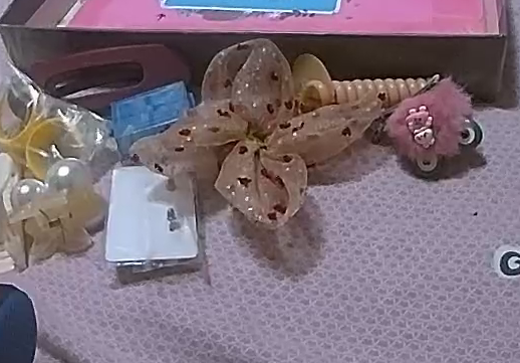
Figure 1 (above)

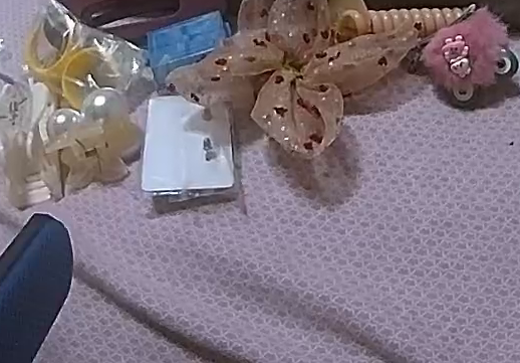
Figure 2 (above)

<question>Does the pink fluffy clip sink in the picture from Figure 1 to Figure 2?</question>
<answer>no</answer>
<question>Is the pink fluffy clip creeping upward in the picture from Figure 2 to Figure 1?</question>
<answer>no</answer>
